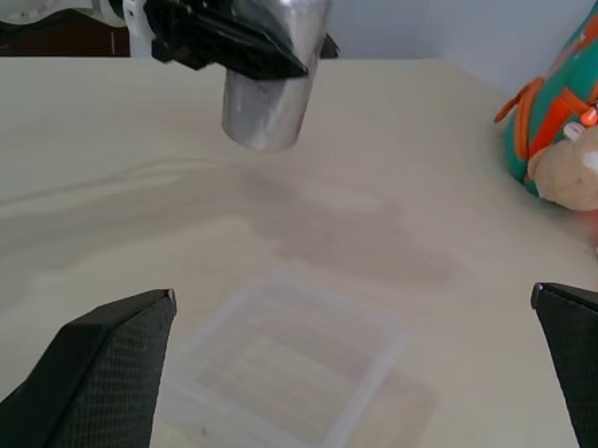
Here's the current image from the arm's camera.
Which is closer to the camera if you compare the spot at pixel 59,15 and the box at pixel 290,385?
The box at pixel 290,385.
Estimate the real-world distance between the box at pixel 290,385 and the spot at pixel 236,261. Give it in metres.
Approx. 0.117 m.
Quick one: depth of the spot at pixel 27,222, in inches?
Approx. 15.2 in.
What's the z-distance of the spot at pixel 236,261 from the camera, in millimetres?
Approx. 386 mm.
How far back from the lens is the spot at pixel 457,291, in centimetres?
Approx. 40.0 cm.
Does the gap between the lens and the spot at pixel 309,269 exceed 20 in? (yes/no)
No.
